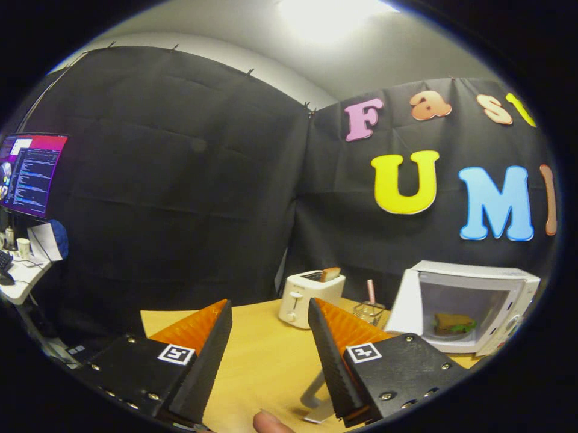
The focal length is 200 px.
Prompt: How far from the camera would you say the spot at (179, 259) is? No need to be exact.
Response: about 0.73 meters

Prompt: How far from the camera would you say the wooden table at (254, 361) is? No need to be exact.
Response: about 0.29 meters

Prompt: How far from the camera would you say the spot at (340, 239) is? No need to be exact.
Response: about 0.87 meters

Prompt: How far from the camera would you say the spot at (352, 91) is? No need to be exact.
Response: about 2.01 meters

Prompt: How far from the camera would you say the spot at (388, 230) is? No need to be exact.
Response: about 0.71 meters

